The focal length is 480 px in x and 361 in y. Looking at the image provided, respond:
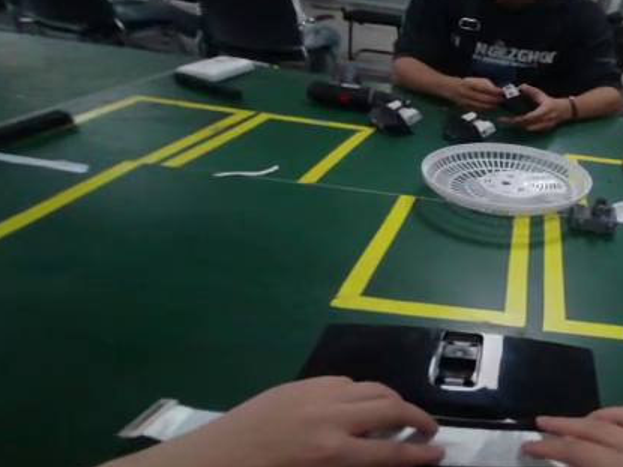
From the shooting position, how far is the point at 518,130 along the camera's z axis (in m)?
0.816

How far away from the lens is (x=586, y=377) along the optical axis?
0.327 m

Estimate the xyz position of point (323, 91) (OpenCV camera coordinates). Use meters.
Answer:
(0.028, -0.345, 0.961)

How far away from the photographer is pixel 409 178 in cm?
67.9

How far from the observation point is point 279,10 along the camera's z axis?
2.277 meters

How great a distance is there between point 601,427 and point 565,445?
28 mm

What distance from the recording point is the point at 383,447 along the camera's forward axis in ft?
0.881

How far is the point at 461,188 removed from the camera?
597 mm

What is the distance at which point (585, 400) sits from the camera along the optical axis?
1.007ft

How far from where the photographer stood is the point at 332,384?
31.6cm

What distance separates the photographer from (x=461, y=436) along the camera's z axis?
30.2 cm

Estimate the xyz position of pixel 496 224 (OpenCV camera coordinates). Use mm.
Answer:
(218, -16, 564)

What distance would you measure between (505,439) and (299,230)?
15.84 inches

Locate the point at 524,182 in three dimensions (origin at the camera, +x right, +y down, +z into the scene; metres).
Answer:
(0.270, -0.093, 0.596)
